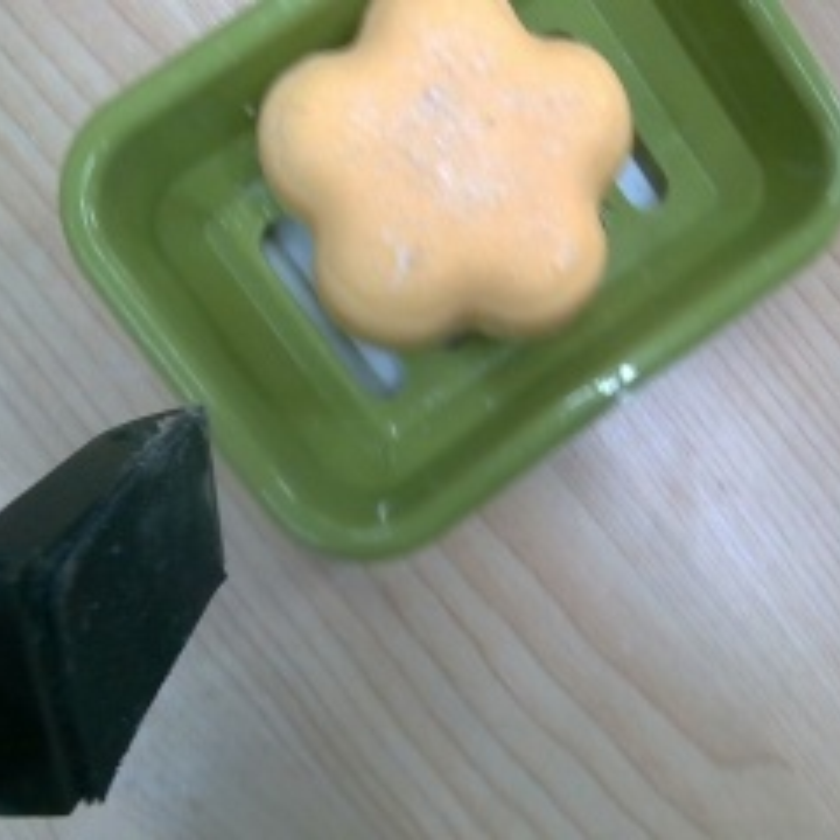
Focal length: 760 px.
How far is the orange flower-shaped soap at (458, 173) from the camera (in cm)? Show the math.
Actual size ≈ 5.6 cm
Opposite edges: (264, 173), (617, 173)
Size in the image = 617 - 264 = 353 px
Distance from the camera = focal length × actual size / size in the image = 760 × 5.6 / 353 = 12.1 cm
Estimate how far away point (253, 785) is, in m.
0.165
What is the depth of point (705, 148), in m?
0.141
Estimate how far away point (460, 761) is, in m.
0.171
